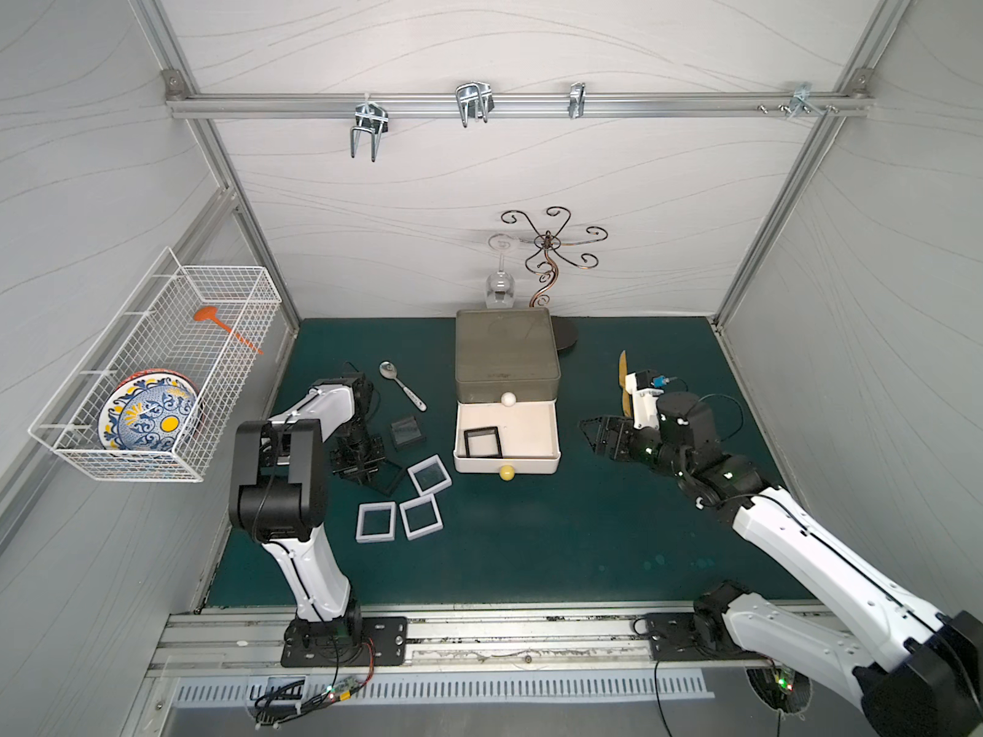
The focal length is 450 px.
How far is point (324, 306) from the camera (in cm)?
123.2
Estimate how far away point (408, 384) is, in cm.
109.0
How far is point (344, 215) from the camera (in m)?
1.012
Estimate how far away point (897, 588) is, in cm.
44.1
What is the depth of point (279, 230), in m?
1.045
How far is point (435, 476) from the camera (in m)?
0.941
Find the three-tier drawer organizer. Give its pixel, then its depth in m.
(508, 377), 0.853 m
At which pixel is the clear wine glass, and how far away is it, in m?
(499, 285), 0.971 m
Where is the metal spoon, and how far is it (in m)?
(386, 368), 1.110 m
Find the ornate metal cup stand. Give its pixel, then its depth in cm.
(541, 262), 87.2 cm
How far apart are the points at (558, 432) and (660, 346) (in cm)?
48.3
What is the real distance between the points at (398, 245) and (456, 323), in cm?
28.9
